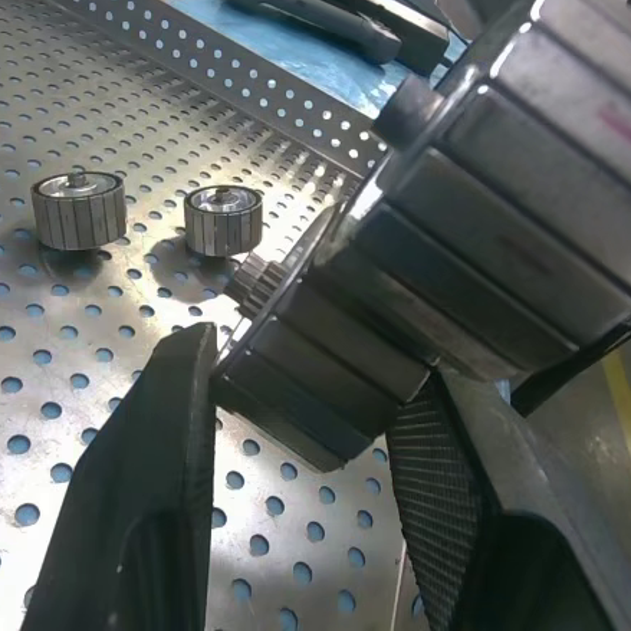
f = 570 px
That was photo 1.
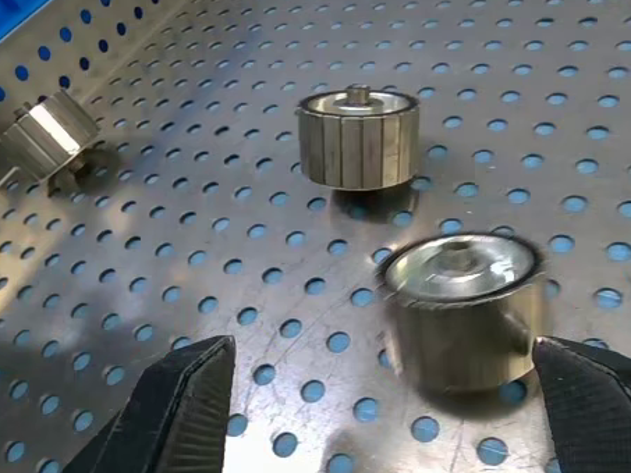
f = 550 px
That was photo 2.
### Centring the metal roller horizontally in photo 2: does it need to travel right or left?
left

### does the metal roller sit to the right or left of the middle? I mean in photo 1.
left

